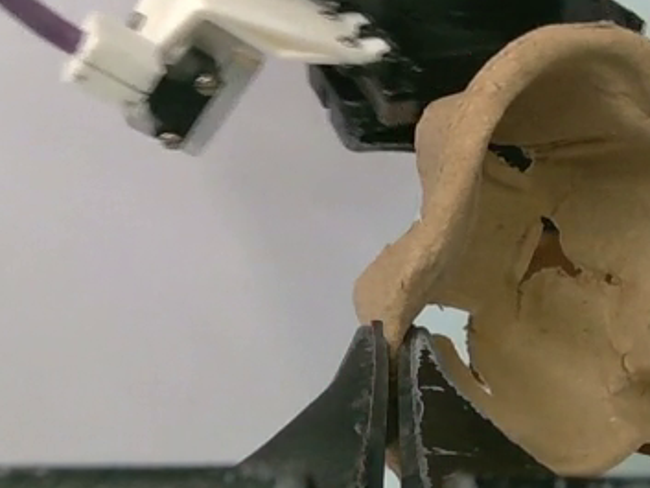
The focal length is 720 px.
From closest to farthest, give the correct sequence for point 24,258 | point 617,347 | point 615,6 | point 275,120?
point 617,347
point 615,6
point 24,258
point 275,120

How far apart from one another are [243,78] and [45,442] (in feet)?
1.941

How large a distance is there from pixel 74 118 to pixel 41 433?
0.292 m

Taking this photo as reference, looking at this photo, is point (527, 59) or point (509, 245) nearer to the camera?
point (527, 59)

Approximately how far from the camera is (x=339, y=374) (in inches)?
4.47

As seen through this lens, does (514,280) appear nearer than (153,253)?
Yes

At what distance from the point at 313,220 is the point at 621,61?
65.8 cm

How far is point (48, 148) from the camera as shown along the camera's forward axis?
652 millimetres

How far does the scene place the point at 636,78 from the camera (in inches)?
5.81

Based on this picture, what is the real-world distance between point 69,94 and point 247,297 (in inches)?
10.38

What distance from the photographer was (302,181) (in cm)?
78.0

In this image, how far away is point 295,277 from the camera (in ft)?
2.623

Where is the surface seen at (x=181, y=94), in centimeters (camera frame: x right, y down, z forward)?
(-3.9, -4.1, 20.6)

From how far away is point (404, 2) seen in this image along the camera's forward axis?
214mm

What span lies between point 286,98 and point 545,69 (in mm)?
627

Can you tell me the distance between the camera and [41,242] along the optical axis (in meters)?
0.664

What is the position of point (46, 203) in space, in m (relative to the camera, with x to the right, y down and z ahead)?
(-0.242, -0.035, 0.659)

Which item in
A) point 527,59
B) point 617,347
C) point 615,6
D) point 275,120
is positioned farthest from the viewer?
point 275,120

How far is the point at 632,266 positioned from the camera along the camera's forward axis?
18.0 centimetres

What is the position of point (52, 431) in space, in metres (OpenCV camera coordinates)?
(-0.254, 0.177, 0.701)

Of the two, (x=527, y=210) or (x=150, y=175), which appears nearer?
(x=527, y=210)

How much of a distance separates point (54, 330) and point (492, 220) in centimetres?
58.2

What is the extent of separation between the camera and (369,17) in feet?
0.712
